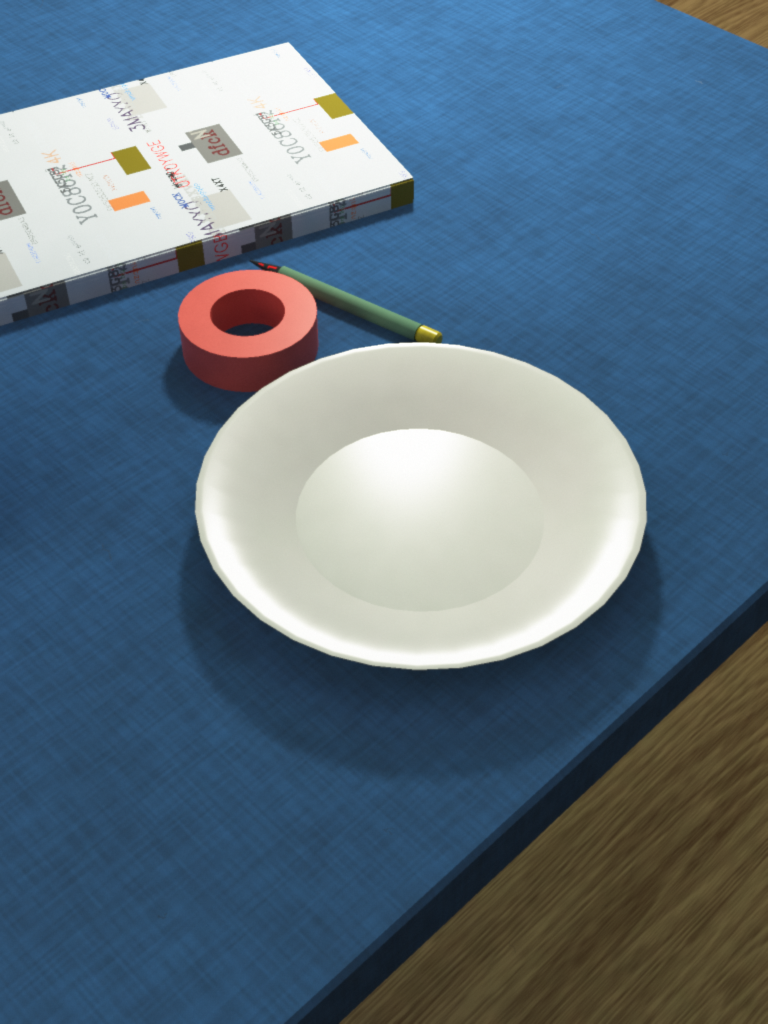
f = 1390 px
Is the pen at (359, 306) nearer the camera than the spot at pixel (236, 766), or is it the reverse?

The spot at pixel (236, 766).

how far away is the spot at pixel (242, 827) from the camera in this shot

44 cm.

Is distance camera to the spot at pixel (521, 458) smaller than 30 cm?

No.

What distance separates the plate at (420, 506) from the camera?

53 cm.

